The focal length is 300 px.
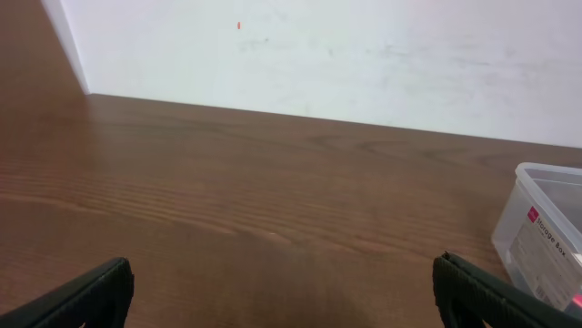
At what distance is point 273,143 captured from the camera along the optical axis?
1.695 ft

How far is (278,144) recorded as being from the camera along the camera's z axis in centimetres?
51.5

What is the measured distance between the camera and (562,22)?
0.471m

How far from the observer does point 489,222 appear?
1.229 ft

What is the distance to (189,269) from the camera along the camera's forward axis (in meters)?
0.288

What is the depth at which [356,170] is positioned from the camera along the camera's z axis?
458mm

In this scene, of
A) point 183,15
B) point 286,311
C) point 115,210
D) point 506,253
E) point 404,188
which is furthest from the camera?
point 183,15

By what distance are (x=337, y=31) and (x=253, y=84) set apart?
0.185 metres

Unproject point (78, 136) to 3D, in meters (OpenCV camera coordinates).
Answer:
(-0.362, -0.048, 0.495)

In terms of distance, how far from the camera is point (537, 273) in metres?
0.258

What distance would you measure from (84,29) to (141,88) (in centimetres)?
13.9

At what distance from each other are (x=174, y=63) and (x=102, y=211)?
336mm

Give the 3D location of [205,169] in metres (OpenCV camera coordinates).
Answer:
(-0.129, 0.008, 0.435)

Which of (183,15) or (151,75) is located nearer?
(183,15)

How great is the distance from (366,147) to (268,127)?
188 mm

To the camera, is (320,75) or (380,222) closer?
(380,222)

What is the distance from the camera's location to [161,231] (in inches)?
12.88
